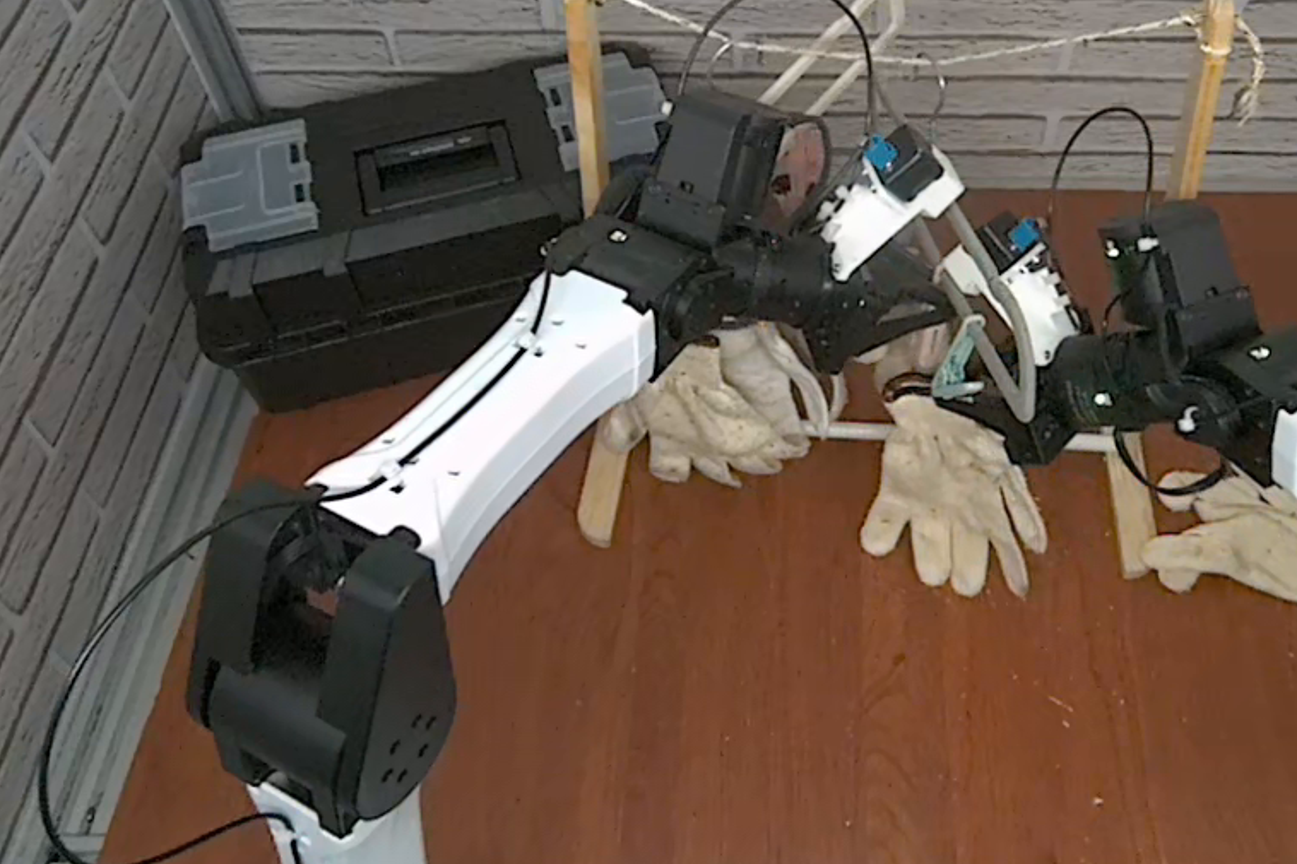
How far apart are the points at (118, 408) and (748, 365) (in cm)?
51.7
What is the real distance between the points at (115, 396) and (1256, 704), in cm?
91.6
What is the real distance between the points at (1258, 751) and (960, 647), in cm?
22.1
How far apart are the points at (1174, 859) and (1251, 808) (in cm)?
7.2
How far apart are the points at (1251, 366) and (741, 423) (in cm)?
39.8
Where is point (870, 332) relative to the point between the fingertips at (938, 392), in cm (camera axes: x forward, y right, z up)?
-8.5, -5.1, 4.2
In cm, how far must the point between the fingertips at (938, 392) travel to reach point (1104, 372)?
14.3
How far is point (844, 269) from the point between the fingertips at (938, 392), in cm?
15.2
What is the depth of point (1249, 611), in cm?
95.6
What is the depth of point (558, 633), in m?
0.937
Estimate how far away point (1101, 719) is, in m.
0.899
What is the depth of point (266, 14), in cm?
111.5
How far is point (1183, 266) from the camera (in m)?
0.669
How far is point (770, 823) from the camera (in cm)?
85.0
